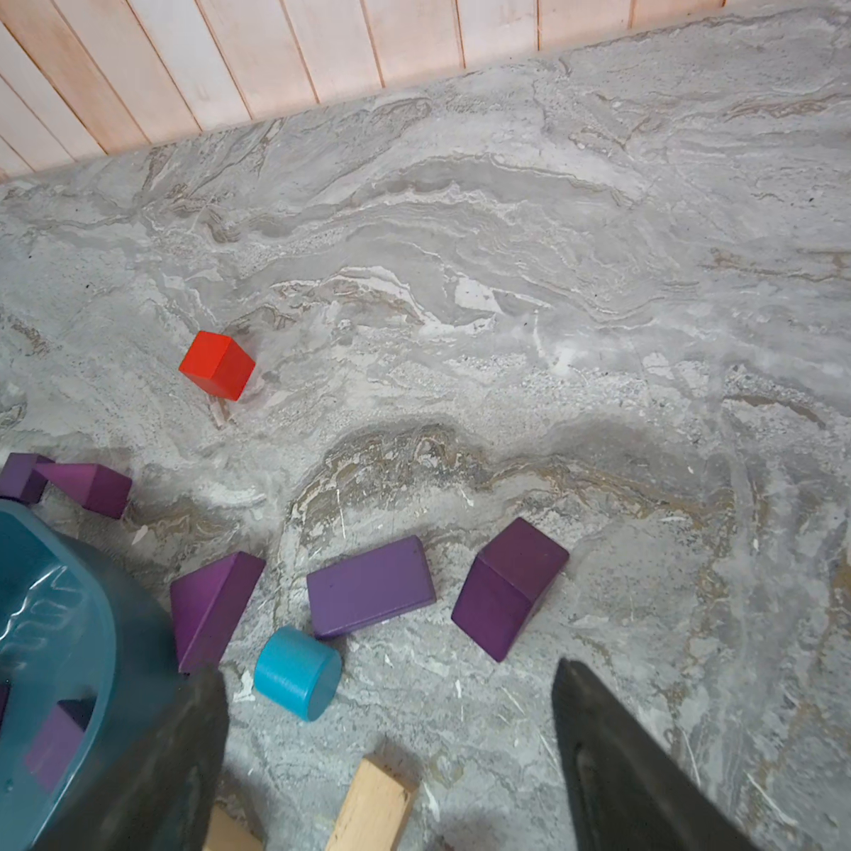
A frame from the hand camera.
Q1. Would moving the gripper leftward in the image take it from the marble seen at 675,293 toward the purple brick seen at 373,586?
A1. Yes

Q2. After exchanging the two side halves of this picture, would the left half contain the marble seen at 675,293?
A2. Yes

